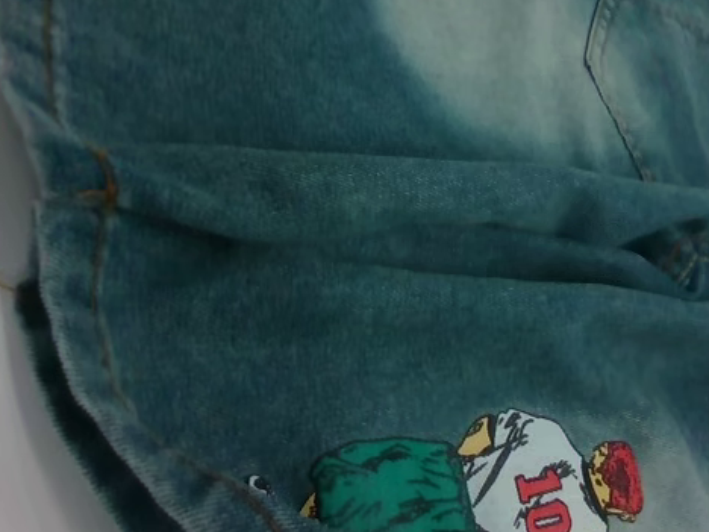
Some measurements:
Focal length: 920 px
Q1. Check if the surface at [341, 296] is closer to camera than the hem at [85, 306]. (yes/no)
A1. No.

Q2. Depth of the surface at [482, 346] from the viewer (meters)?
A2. 0.269 m.

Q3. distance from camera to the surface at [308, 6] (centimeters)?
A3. 28.4 cm.

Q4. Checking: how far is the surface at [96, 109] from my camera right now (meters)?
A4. 0.216 m.

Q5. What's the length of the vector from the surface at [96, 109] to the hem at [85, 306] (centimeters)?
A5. 5.1 cm.

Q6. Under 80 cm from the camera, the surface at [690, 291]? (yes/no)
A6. Yes.

